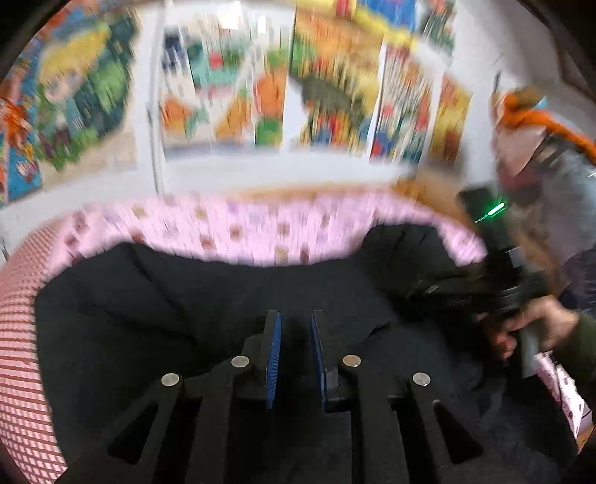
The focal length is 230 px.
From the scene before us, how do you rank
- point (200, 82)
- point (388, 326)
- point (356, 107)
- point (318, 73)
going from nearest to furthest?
1. point (388, 326)
2. point (200, 82)
3. point (318, 73)
4. point (356, 107)

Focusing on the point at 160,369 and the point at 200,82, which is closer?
the point at 160,369

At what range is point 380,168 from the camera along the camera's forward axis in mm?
641

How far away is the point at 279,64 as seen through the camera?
0.352m

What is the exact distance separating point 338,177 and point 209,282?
525 mm

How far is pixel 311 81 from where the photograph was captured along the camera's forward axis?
40.1 cm

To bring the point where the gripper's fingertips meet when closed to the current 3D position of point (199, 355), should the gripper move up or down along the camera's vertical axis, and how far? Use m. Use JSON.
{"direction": "down", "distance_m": 0.032}

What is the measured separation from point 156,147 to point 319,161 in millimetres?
385

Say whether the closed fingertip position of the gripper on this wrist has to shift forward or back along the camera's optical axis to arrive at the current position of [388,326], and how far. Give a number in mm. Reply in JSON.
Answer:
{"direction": "forward", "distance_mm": 50}

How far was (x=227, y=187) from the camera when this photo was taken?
485 mm

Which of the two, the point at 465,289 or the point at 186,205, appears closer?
the point at 465,289

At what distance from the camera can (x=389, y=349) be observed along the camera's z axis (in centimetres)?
16.4

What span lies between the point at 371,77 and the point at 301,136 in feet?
0.885

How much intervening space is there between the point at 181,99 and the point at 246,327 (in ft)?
1.428

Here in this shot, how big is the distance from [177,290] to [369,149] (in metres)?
0.622

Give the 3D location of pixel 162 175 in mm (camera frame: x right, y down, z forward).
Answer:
(-275, -177, 399)

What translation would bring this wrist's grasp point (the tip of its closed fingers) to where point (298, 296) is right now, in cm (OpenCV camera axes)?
(0.4, -0.7, 4.4)

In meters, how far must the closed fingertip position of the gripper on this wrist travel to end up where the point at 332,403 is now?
0.069

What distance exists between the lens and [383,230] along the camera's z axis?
317 millimetres

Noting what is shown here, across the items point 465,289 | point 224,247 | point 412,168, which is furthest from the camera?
point 412,168

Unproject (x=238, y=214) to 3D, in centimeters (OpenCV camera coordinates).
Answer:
(-8.1, -6.6, 32.2)

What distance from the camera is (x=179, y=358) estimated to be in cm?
13.3

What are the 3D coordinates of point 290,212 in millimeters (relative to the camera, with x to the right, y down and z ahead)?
(-6, -76, 364)

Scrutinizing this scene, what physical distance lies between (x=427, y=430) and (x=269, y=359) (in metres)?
0.060

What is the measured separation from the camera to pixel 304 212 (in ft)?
1.238

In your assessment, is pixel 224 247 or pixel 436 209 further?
pixel 436 209

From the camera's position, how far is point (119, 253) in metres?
0.160
